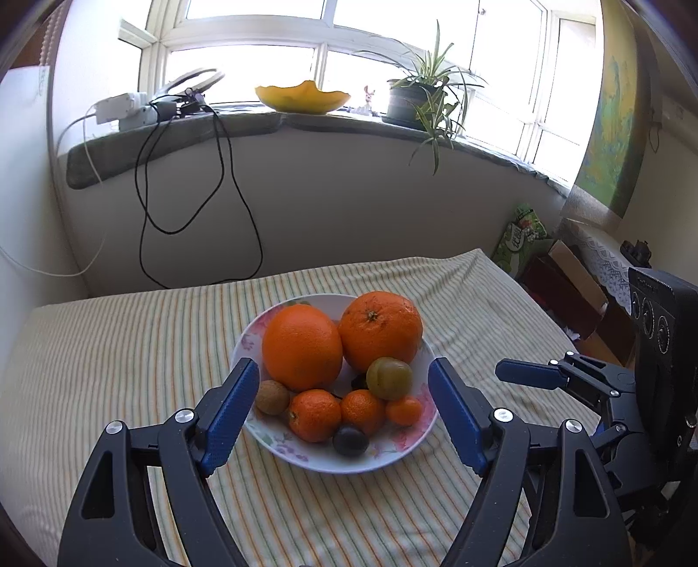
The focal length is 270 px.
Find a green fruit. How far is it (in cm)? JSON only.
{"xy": [388, 377], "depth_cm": 18.0}
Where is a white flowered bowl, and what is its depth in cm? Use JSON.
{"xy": [393, 442], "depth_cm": 17.2}
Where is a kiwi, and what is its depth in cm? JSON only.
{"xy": [272, 398], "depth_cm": 17.2}
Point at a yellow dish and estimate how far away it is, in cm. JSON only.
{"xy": [304, 99], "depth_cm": 36.4}
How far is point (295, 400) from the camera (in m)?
0.172
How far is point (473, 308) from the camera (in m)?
0.345
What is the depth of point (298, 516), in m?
0.134
